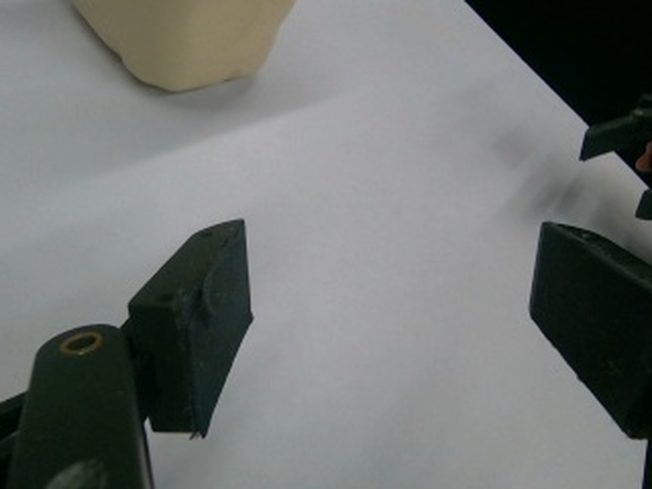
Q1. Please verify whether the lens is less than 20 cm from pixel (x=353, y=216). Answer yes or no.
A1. No.

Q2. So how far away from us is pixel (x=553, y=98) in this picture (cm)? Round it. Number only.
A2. 47

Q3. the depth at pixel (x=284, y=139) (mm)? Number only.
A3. 245

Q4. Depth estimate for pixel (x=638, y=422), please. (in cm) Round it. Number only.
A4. 7

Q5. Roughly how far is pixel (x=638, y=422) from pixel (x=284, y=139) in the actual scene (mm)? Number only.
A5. 208

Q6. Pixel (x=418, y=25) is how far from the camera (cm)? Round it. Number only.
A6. 41

